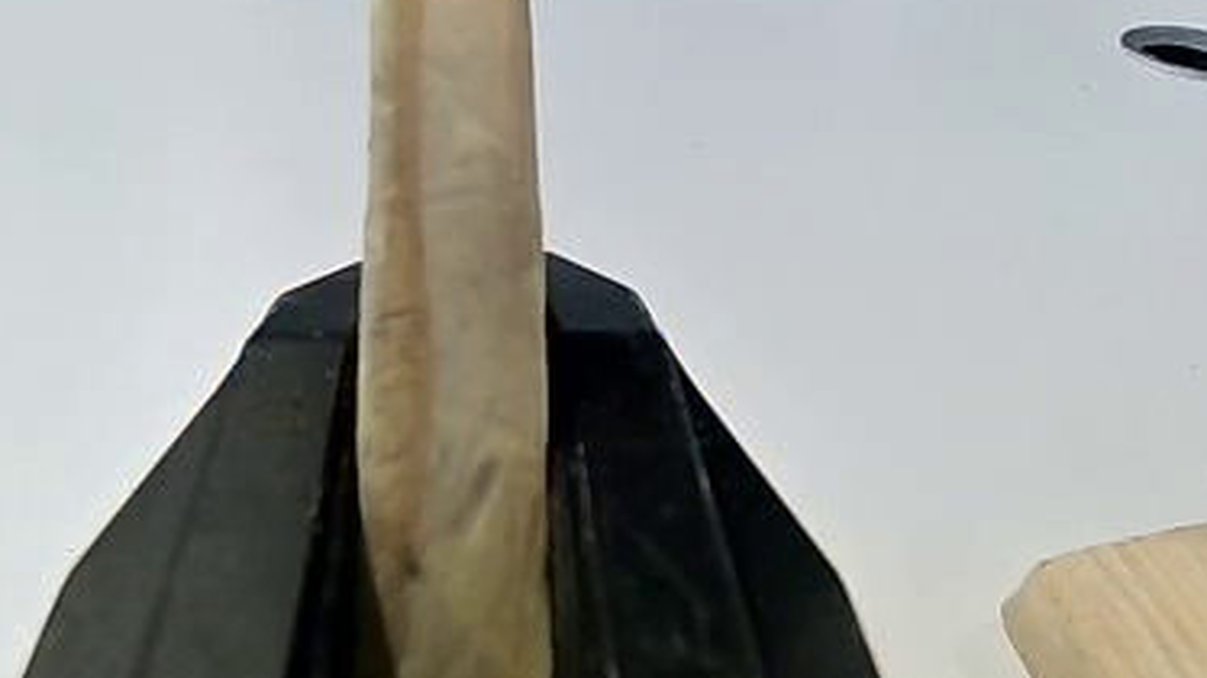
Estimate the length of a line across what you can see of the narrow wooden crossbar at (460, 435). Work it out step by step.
Real size ~ 1.2 cm
Endpoints: (355, 438), (546, 434)
Size in pixels = sqrt((546 - 355)**2 + (438 - 434)**2) = 191 px
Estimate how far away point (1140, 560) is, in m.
0.15
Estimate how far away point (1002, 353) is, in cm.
22.2
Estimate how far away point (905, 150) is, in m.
0.31
